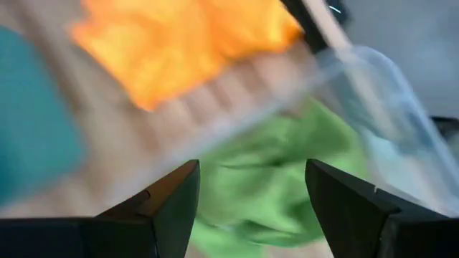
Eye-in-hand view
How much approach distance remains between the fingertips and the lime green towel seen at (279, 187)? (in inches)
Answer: approx. 4.2in
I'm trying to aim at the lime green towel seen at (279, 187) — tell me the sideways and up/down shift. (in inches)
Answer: right 1.4in / down 3.3in
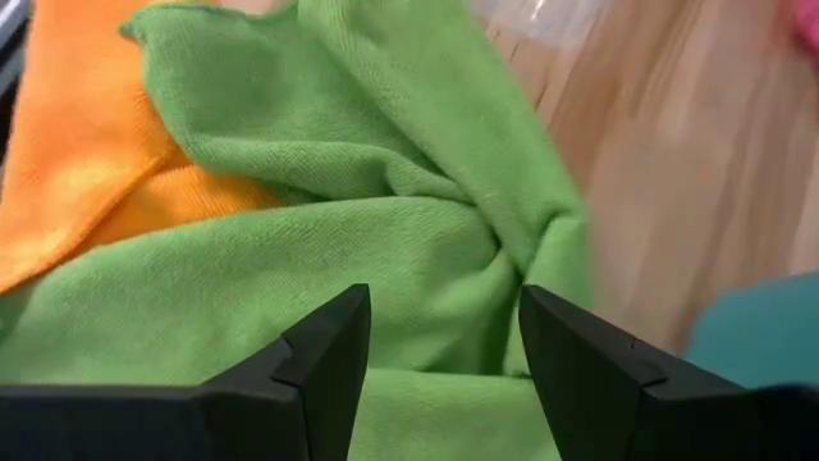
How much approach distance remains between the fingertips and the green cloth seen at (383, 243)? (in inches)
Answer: approx. 2.2in
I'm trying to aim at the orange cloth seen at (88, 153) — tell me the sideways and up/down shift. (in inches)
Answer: left 5.7in / up 1.1in
